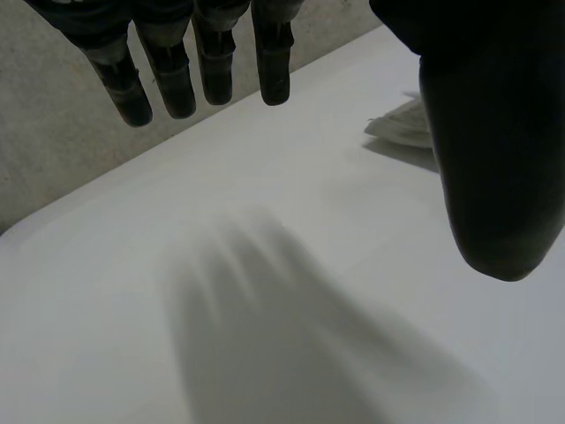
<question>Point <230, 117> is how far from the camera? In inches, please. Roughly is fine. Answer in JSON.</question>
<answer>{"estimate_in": 24}</answer>
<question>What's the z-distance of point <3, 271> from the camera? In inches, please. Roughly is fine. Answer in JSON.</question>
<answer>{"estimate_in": 17}</answer>
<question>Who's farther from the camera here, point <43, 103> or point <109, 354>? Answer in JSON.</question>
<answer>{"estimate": "point <43, 103>"}</answer>
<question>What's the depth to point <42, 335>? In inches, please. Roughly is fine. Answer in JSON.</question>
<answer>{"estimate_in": 11}</answer>
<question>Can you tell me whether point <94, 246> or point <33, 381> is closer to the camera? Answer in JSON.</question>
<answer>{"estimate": "point <33, 381>"}</answer>
